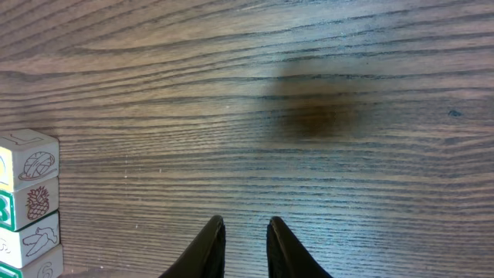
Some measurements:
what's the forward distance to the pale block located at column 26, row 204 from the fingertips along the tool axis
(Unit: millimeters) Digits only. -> 61
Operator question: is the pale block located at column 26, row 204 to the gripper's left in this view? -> yep
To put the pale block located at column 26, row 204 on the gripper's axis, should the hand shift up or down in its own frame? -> down
